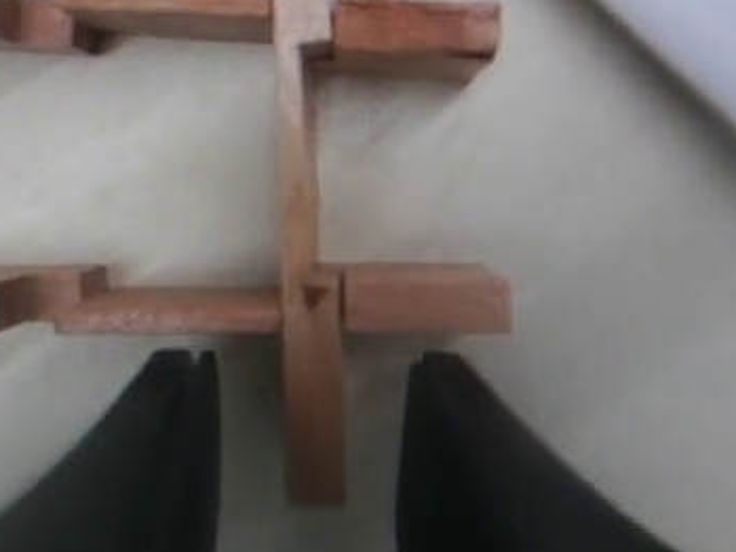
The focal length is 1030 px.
In this photo, of the wooden lattice puzzle at (x=304, y=161) and pixel (x=555, y=424), the more distant one is pixel (x=555, y=424).
Looking through the camera, pixel (x=384, y=445) is about 0.140 m away.
Straight-line distance, the wooden lattice puzzle at (x=304, y=161) to pixel (x=646, y=437): 0.060 m.
The real-world distance between pixel (x=555, y=424) and pixel (x=646, y=489) is approximately 0.014 m.
